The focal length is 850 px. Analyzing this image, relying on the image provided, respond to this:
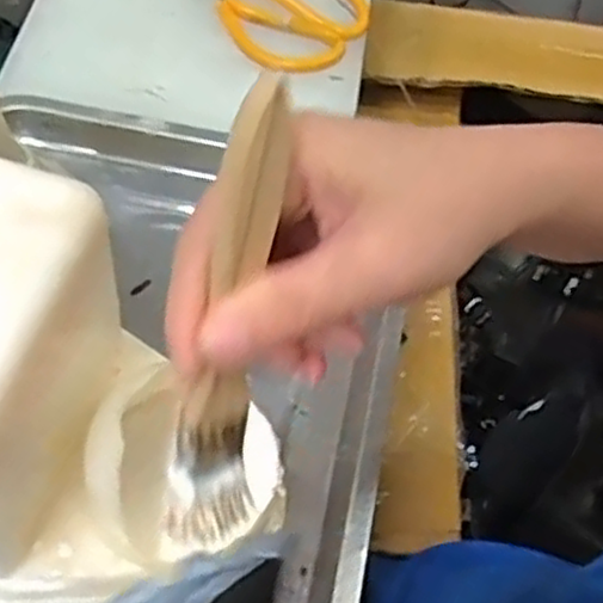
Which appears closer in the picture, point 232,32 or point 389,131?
point 389,131

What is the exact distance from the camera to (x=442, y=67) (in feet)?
2.540

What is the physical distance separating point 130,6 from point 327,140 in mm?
453

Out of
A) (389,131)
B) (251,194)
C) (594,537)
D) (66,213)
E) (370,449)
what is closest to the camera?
(251,194)

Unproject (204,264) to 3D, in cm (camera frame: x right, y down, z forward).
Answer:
(-2.6, -1.0, 22.7)

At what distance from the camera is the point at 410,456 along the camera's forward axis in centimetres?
60.3

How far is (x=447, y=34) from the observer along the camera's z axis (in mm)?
811

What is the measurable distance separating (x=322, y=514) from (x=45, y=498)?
0.137 metres

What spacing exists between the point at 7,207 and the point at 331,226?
0.139 m

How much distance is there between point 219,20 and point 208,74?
54 mm

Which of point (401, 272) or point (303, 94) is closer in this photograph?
point (401, 272)

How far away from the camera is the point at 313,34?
2.013 feet

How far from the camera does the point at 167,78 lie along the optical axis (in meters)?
0.590

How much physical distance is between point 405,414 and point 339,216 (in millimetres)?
408

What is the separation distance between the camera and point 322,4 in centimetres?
62.8

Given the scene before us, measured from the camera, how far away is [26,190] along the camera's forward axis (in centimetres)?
31.8

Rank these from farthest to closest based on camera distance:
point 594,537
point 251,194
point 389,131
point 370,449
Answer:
point 594,537 > point 370,449 > point 389,131 > point 251,194

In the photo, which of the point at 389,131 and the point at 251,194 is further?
the point at 389,131

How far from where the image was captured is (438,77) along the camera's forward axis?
2.524 feet

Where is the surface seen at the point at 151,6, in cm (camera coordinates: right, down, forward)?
(-11.0, -21.7, 62.8)

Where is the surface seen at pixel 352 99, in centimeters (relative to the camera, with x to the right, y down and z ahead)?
(3.7, -14.3, 59.9)

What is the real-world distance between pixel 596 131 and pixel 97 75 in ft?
1.346

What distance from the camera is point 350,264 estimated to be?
8.78 inches
